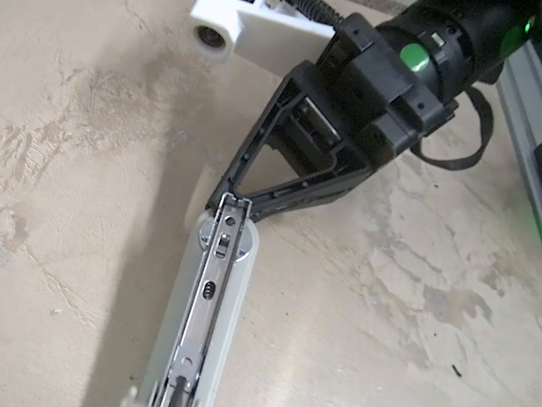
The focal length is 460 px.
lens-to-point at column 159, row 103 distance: 361 millimetres
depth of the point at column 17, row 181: 262 millimetres
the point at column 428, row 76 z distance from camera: 288 millimetres
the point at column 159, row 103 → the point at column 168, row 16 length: 122 millimetres
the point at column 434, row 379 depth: 308 millimetres
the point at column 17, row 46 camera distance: 337 millimetres
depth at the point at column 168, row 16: 441 millimetres
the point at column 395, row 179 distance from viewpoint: 414 millimetres
